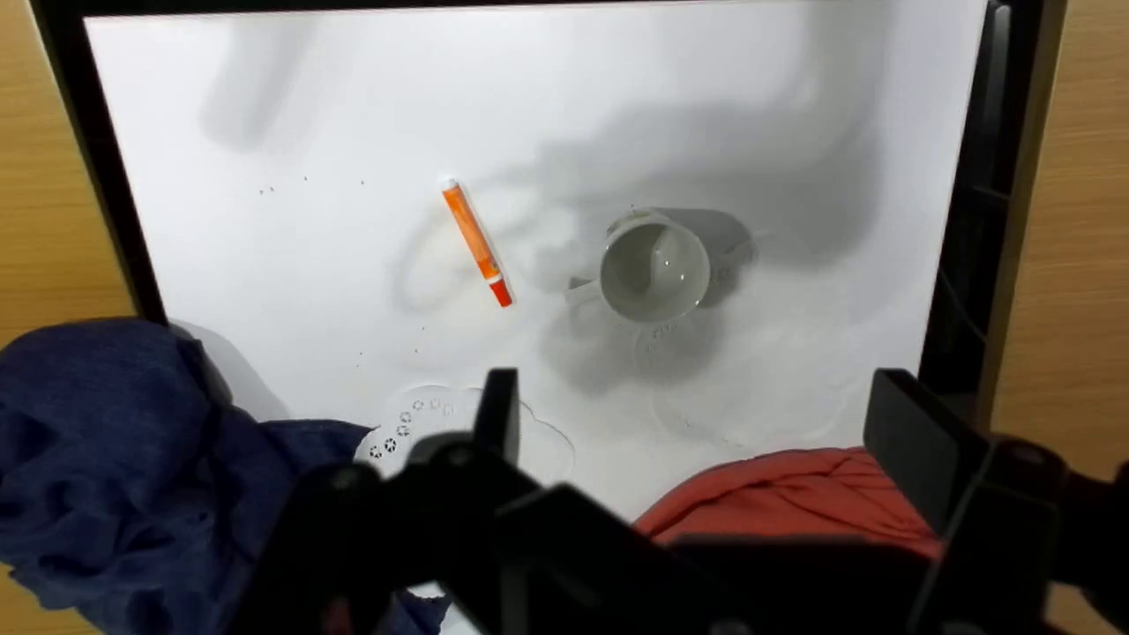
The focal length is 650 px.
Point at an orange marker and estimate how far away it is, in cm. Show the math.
Location: (477, 242)
Edge pixels: (449, 185), (508, 306)
Apparent size = sqrt((508 - 449)^2 + (306 - 185)^2) = 135 px
Actual size ≈ 12.9 cm
Distance from the camera = focal length * actual size / apparent size = 650 * 12.9 / 135 = 62.1 cm
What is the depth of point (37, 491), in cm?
54.0
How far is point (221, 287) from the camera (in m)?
0.626
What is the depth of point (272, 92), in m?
0.562
